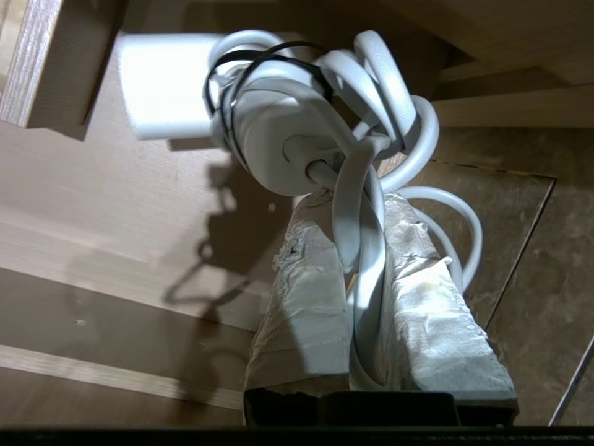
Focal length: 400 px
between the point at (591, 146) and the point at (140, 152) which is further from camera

point at (140, 152)

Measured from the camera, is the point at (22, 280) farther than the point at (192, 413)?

Yes.

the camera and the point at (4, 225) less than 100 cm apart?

Yes.

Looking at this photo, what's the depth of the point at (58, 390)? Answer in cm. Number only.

32.7

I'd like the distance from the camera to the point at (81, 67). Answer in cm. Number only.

34.6

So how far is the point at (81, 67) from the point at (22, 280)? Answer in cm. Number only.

23.0

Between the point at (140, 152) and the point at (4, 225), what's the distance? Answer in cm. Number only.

15.6

